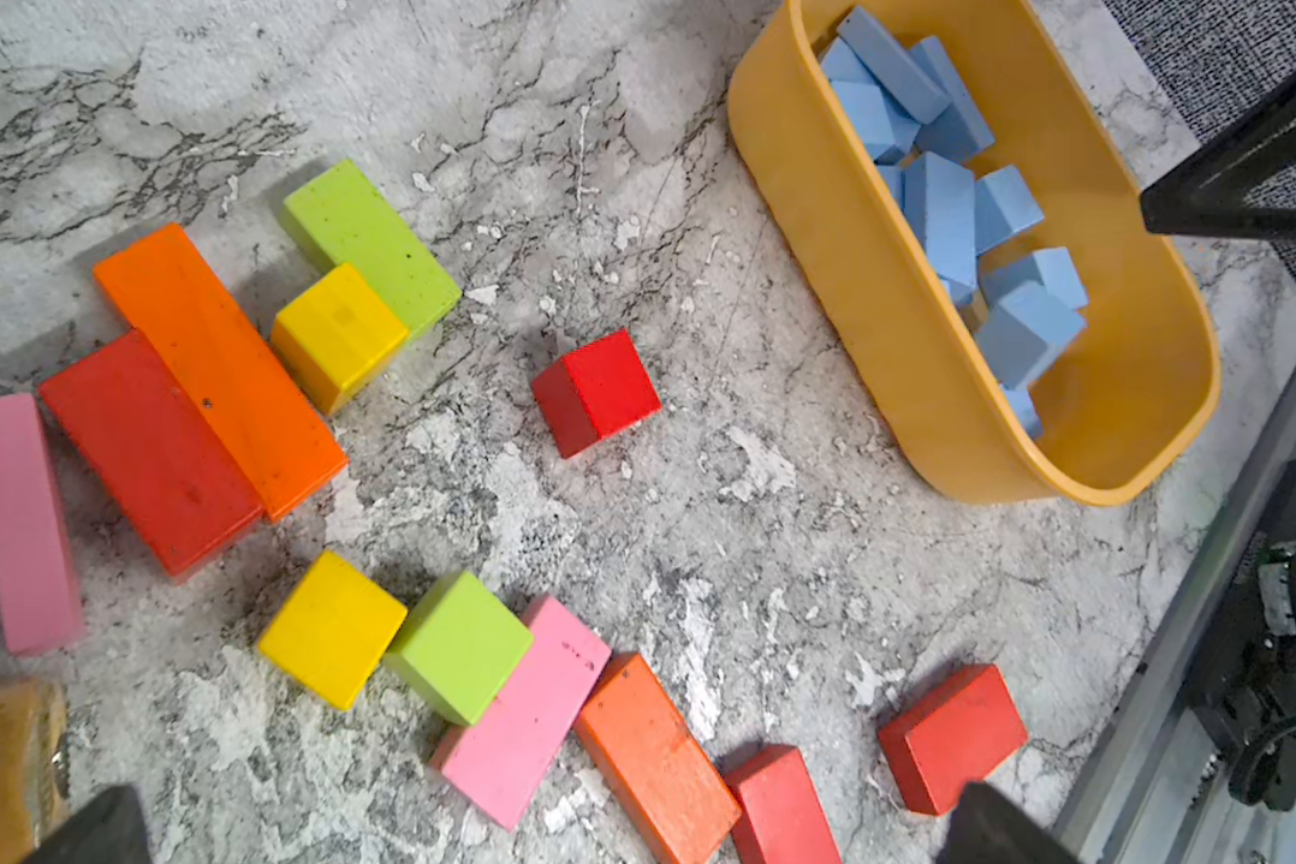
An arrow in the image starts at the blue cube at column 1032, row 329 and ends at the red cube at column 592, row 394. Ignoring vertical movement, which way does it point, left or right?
left
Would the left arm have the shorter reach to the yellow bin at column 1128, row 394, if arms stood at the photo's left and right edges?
no
